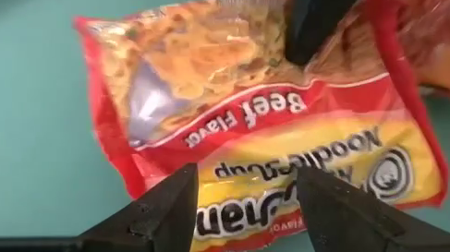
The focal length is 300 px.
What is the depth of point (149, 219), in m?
0.07
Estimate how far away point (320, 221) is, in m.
0.09
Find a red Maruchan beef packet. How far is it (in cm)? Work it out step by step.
Location: (203, 101)
Edges: (106, 153), (393, 75)
Span in the image = sqrt((393 - 106)^2 + (153 - 75)^2) = 297 px
Actual span ≈ 11.8 cm
Distance from the camera = focal length * actual span / span in the image = 300 * 11.8 / 297 = 11.9 cm
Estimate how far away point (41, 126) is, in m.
0.15
